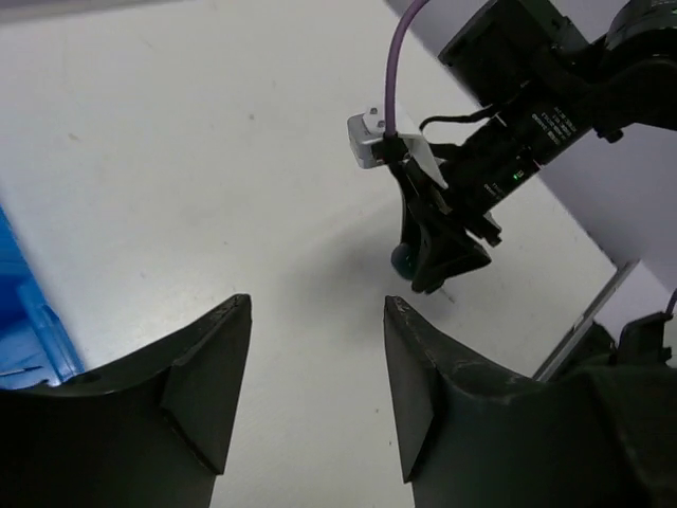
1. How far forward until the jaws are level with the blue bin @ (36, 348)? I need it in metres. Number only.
0.081
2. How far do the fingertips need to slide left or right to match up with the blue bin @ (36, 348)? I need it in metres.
left: 0.249
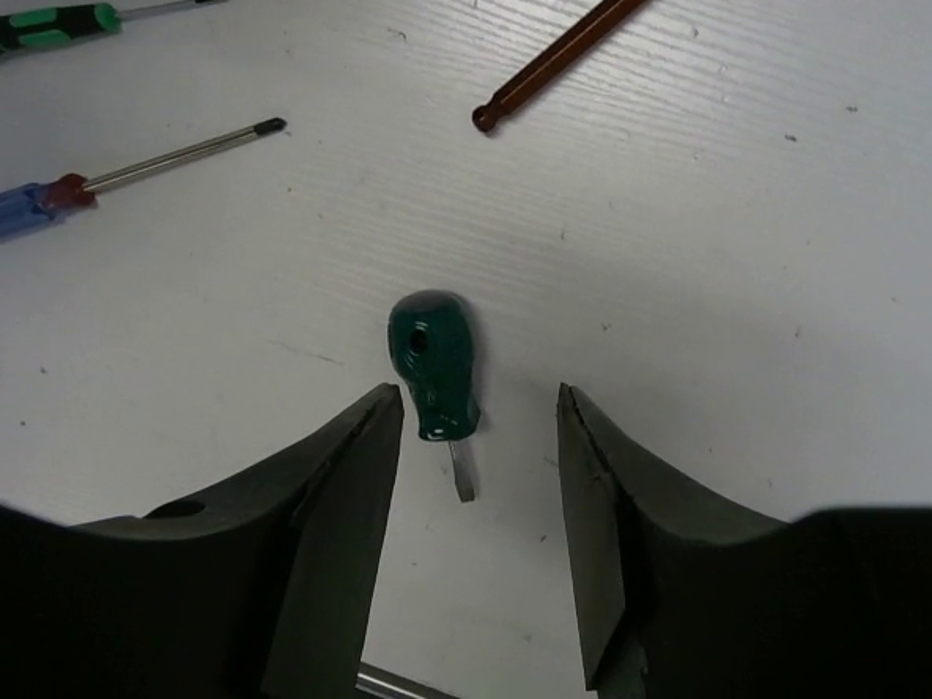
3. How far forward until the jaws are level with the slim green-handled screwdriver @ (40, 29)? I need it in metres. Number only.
0.167
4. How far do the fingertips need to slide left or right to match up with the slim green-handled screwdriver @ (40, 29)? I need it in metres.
left: 0.182
